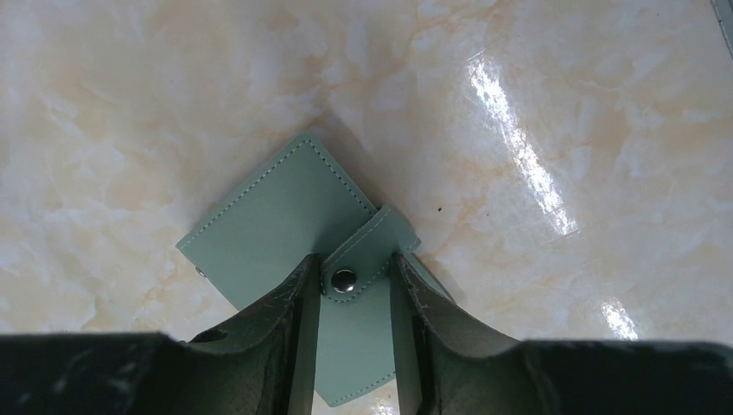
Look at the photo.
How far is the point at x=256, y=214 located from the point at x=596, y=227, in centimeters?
13.6 centimeters
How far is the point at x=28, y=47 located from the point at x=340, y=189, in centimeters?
13.9 centimeters
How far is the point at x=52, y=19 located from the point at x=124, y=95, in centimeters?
3.7 centimeters
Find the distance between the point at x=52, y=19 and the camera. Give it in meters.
0.144 meters
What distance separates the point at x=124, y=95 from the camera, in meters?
0.151 meters
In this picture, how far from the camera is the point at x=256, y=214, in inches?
6.1 inches
